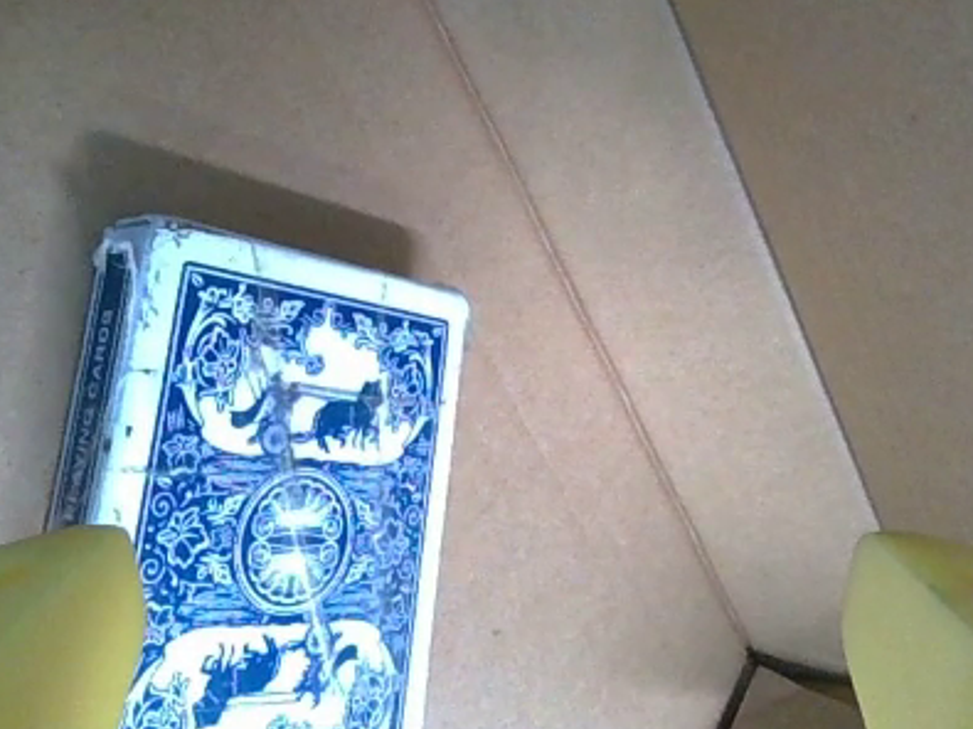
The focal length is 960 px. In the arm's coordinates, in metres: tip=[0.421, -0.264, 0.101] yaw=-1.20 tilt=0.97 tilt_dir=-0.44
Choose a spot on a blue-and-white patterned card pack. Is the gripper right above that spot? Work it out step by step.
Blue-and-white patterned card pack: at (267, 525)
Where the gripper would land: (167, 506)
Error right in the picture ≈ 0.017 m
Error up in the picture ≈ -0.004 m
Picture right, in the arm's axes = (cos(yaw), sin(yaw)) = (cos(-1.20), sin(-1.20)) = (0.362, -0.932)
Picture up, in the arm's axes = (-sin(yaw), cos(yaw)) = (0.932, 0.362)
Move = error right * picture right + error up * picture up = 0.017 * (0.362, -0.932) + (-0.004) * (0.932, 0.362) = (0.002, -0.017) m
Target = tip + move = (0.421, -0.264) + (0.002, -0.017) = (0.423, -0.281) m
Length of the move = sqrt(0.002^2 + (-0.017)^2) = 0.017 m
Lined up (within 0.02 m)? 0.017 < 0.02, so yes
